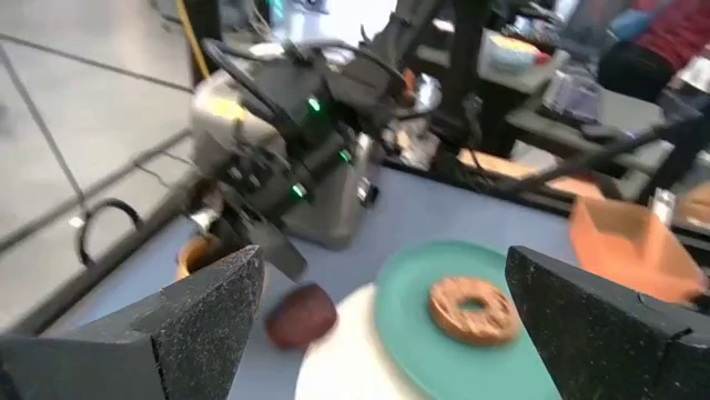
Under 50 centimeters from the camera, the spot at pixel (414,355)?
Yes
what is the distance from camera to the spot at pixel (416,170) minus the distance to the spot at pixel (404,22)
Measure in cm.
Estimated 35 centimeters.
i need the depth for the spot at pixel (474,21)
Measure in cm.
It's about 50 centimeters away.
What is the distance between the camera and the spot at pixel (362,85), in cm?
Looks like 36 centimeters.
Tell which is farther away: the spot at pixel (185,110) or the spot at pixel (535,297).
The spot at pixel (185,110) is further.
